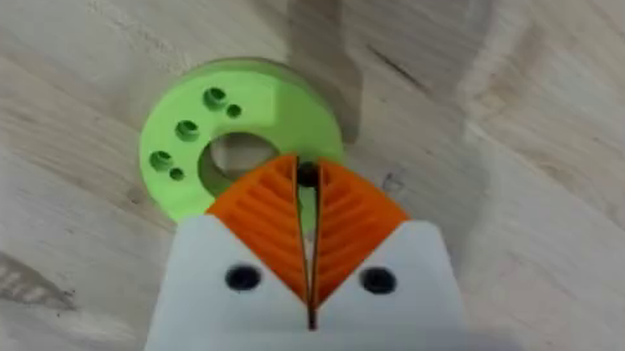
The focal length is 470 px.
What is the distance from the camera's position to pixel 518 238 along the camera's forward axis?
0.819 feet

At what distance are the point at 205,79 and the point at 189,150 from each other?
0.032 metres

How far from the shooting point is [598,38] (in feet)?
0.637

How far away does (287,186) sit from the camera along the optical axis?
0.176 m

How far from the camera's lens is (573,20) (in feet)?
0.624

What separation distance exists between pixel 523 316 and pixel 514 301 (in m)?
0.015

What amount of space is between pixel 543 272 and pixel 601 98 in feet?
0.335

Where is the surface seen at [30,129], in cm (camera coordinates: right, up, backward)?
(-12.9, 2.1, -21.1)

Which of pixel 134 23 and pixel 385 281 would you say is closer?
pixel 385 281

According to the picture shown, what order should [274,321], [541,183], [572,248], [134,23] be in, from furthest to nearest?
[572,248]
[541,183]
[134,23]
[274,321]

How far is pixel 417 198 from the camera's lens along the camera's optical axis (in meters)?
0.235

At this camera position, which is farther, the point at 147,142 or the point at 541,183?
the point at 541,183

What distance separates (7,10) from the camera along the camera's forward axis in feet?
0.600

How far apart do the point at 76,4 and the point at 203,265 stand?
0.395ft

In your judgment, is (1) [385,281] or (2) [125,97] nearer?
(1) [385,281]

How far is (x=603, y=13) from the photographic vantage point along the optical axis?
0.620 feet

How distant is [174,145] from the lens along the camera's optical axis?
19.4cm

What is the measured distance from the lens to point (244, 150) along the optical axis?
217 mm

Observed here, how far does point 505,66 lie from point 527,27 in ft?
0.056

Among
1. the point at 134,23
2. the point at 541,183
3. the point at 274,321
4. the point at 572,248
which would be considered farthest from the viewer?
the point at 572,248

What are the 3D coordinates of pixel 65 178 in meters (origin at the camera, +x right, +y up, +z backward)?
(-0.120, -0.002, -0.226)

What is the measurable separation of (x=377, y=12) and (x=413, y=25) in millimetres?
16

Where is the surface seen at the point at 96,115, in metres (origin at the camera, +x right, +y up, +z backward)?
(-0.097, 0.027, -0.208)
